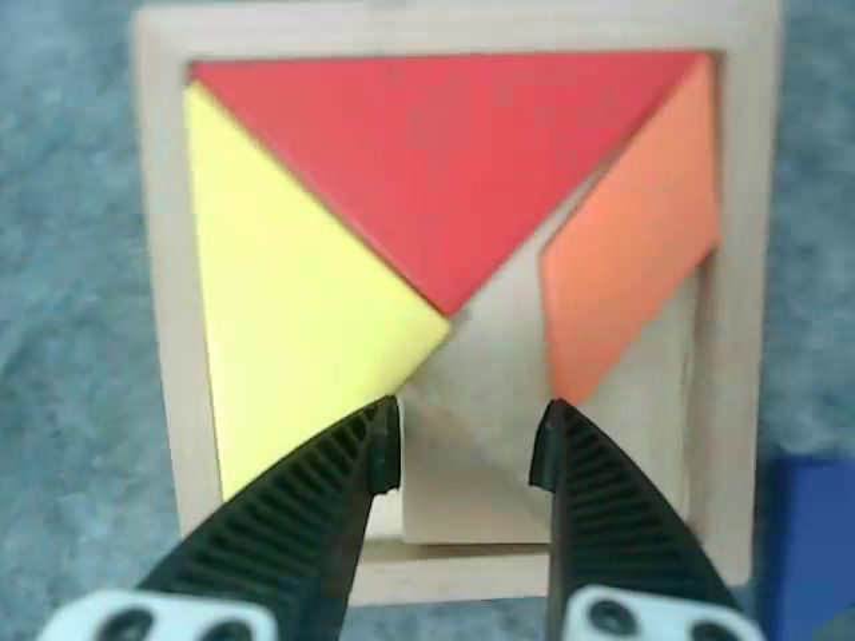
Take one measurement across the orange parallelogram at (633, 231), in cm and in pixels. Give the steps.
Actual span ≈ 2.8 cm
Edges: (587, 194), (687, 273)
Apparent span = √((687 − 587)² + (273 − 194)²) = 127 px
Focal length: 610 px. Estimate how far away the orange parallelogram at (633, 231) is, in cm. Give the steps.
Depth = focal length × actual span ÷ apparent span = 610 × 2.8 ÷ 127 = 13.4 cm
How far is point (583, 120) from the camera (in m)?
0.128
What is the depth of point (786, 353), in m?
0.135
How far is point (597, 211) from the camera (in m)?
0.131
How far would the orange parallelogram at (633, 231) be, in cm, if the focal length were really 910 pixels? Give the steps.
Depth = focal length × actual span ÷ apparent span = 910 × 2.8 ÷ 127 = 20.1 cm
